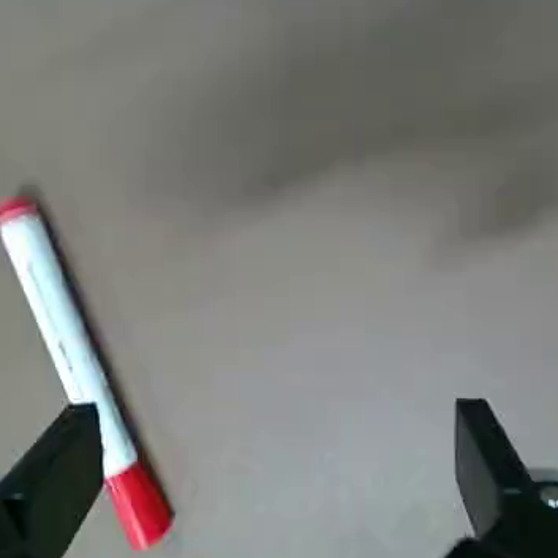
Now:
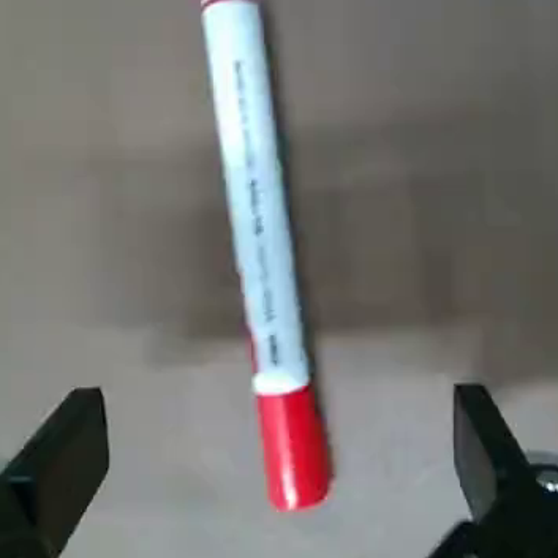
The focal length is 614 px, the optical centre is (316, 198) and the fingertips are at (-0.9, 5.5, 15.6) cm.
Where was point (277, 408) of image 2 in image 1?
[118, 481]
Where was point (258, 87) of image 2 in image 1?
[50, 273]
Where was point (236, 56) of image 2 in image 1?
[28, 258]
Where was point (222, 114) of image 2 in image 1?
[30, 299]
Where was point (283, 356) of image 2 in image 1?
[110, 441]
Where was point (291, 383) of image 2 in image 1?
[124, 461]
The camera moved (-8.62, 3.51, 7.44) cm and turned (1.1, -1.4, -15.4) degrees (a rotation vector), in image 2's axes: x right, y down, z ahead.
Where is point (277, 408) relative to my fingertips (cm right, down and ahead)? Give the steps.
Match in image 1: (118, 481)
Lens distortion: small
With the camera's turn undone = (118, 481) rotated by (-1.1, 1.4, 15.4) degrees = (63, 432)
Shift in x = 63 - 277 = -214 px
Pixels from centre = 63 - 316 = -253 px
Depth = (focal length × move right - pixels from centre × move ahead) / shift = (614 × (-8.62) - (-253) × 7.44) / (-214) = (-5292.68 - (-1882.32)) / (-214) = -3410.36 / (-214) = 15.9 cm
Right of the camera = (x - centre x) × depth / focal length = (277 - 316) × 15.9 / 614 = -1.0 cm
Down from the camera = (y - centre y) × depth / focal length = (408 - 198) × 15.9 / 614 = 5.4 cm
Offset = (right, down, depth) - fingertips = (-1.0, 5.4, 15.9) - (-0.9, 5.5, 15.6) = (-0.1, -0.1, 0.3) cm
Between the fingers? yes
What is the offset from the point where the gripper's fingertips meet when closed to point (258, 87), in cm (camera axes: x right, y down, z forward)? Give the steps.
Match in image 1: (50, 273)
Lens distortion: small
With the camera's turn undone = (50, 273) rotated by (-1.1, 1.4, 15.4) degrees = (55, 213)
Shift in x = 55 - 258 = -203 px
Pixels from centre = 55 - 316 = -261 px
Depth = (focal length × move right - pixels from centre × move ahead) / shift = (614 × (-8.62) - (-261) × 7.44) / (-203) = (-5292.68 - (-1941.84)) / (-203) = -3350.84 / (-203) = 16.5 cm
Right of the camera = (x - centre x) × depth / focal length = (258 - 316) × 16.5 / 614 = -1.6 cm
Down from the camera = (y - centre y) × depth / focal length = (87 - 198) × 16.5 / 614 = -3.0 cm
Offset = (right, down, depth) - fingertips = (-1.6, -3.0, 16.5) - (-0.9, 5.5, 15.6) = (-0.7, -8.5, 0.9) cm
Between the fingers? no
